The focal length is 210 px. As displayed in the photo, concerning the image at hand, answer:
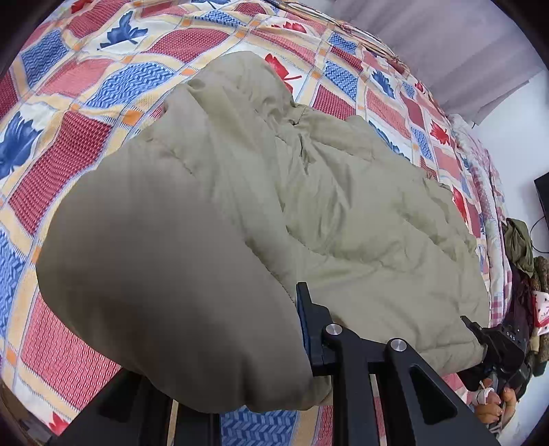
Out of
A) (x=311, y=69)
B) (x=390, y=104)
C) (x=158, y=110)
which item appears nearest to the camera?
(x=158, y=110)

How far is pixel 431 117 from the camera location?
0.538m

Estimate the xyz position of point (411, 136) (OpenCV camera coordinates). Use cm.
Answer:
(34.7, -25.3, 42.3)

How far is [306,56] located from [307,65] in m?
0.026

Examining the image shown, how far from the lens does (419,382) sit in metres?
0.043

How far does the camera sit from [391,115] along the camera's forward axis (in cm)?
40.9

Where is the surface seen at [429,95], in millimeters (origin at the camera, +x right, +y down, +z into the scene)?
(733, -668, 648)

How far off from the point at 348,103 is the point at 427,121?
0.426 metres

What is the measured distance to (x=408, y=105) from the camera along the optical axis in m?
0.483

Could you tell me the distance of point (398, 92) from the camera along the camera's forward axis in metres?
0.482

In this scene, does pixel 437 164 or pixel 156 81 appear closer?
pixel 156 81

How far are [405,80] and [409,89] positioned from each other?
0.057 metres

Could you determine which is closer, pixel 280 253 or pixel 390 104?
pixel 280 253

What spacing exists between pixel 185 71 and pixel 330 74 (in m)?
0.310

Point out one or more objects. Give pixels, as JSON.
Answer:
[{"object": "khaki padded coat", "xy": [309, 206]}]

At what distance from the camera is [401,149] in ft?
1.275

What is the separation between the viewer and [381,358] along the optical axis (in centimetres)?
5.5

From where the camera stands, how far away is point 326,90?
1.121ft
